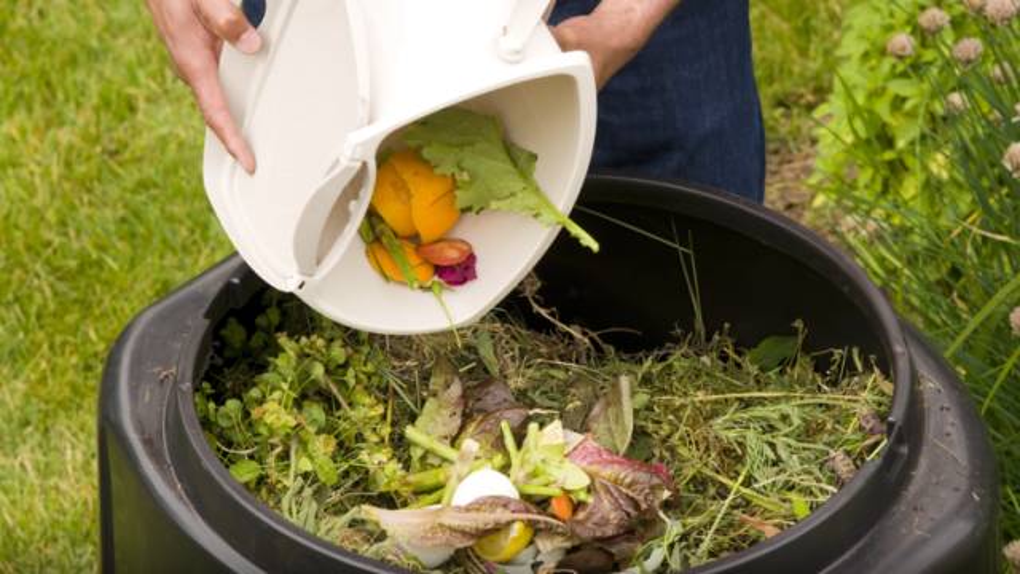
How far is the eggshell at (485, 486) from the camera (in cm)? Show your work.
Edges: (450, 500), (519, 492)
Actual span ≈ 4.5 cm
Apparent span = √((519 - 450)² + (500 - 492)²) = 69 px
Focal length ≈ 2440 px
Distance from the camera = focal length × actual span / apparent span = 2440 × 4.5 / 69 = 159.1 cm
